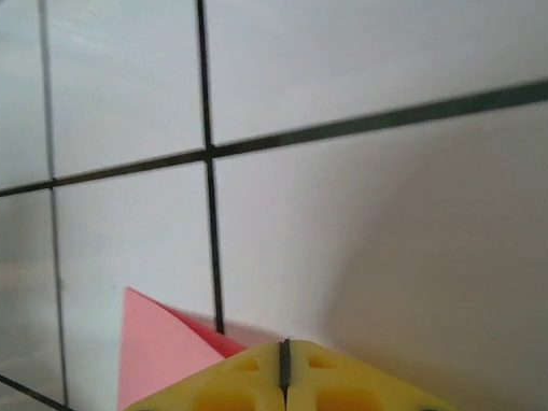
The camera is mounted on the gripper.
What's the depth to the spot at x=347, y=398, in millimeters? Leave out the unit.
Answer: 70
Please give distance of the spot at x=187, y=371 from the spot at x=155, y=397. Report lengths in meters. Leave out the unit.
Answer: 0.071
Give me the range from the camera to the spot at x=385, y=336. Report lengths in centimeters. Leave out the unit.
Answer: 9.3
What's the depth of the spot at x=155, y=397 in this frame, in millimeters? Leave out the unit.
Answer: 68
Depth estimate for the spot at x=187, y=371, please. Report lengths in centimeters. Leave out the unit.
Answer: 13.4
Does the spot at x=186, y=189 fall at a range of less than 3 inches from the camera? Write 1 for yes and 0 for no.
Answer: 0
